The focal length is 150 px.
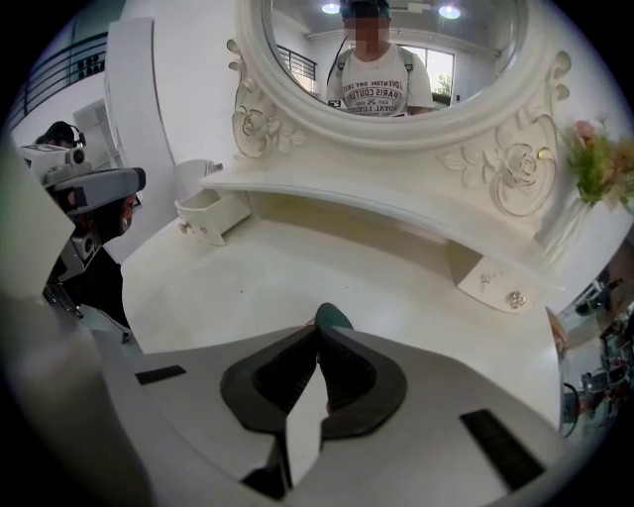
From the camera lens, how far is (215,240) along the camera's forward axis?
0.243m

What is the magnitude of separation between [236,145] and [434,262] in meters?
0.515

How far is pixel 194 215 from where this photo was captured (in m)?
0.212

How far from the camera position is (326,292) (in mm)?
185

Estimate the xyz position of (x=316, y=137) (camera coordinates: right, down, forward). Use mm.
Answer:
(-4, -212, 236)

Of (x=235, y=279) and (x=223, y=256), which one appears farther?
(x=223, y=256)

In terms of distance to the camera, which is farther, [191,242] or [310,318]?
[191,242]

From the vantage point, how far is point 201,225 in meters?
0.222

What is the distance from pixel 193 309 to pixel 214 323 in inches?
1.77

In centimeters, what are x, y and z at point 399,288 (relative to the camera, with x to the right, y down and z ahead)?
(11.0, 4.9, 18.5)

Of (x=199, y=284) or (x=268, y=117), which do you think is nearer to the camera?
(x=199, y=284)

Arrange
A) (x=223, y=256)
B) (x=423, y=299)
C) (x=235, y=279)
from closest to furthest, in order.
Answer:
1. (x=423, y=299)
2. (x=235, y=279)
3. (x=223, y=256)

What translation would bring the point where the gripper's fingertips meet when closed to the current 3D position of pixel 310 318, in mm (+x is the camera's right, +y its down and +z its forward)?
(-2, 22, 55)

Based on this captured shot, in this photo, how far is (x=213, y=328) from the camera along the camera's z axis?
0.483ft

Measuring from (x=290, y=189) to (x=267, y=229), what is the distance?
0.359ft

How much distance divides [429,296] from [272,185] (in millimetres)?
276

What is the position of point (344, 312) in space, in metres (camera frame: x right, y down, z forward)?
(0.030, 0.070, 0.166)

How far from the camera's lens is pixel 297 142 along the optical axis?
0.259 m

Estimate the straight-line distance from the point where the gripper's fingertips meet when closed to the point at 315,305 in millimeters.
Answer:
67

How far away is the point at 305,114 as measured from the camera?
0.204 meters

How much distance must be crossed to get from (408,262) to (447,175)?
0.512 feet

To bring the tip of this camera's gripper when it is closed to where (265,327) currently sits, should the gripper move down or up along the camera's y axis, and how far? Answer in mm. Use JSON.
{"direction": "down", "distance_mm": 32}

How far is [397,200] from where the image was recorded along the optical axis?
0.567 ft

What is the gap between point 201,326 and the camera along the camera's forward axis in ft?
0.483

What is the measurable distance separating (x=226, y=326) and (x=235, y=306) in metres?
0.027

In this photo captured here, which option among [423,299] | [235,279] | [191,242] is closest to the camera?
[423,299]

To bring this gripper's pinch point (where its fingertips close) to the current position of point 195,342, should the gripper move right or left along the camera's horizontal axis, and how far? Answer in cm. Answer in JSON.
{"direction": "left", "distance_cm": 13.9}
